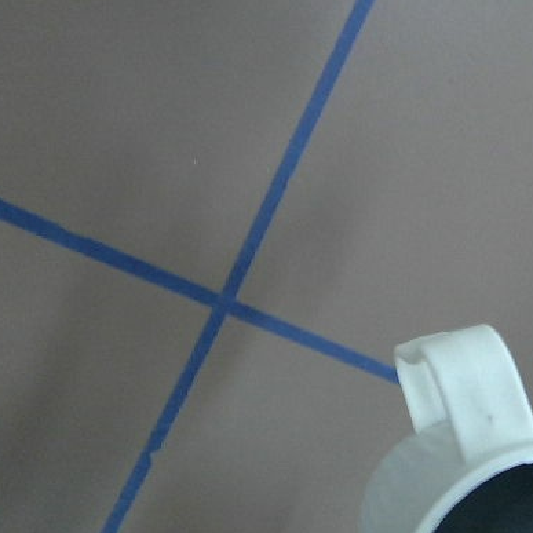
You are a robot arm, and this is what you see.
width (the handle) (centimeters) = 3
